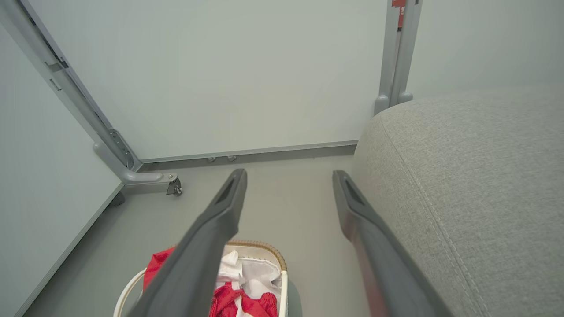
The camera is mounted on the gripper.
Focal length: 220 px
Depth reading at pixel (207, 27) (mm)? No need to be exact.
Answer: Looks like 562 mm.
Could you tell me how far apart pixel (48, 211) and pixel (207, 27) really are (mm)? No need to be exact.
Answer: Straight line: 646 mm.
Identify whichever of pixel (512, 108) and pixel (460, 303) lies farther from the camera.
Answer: The farther one is pixel (512, 108).
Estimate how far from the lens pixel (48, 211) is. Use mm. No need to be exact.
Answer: 547 mm from the camera.
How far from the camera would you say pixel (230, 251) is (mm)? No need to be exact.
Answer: Pixel (230, 251) sits about 448 mm away.
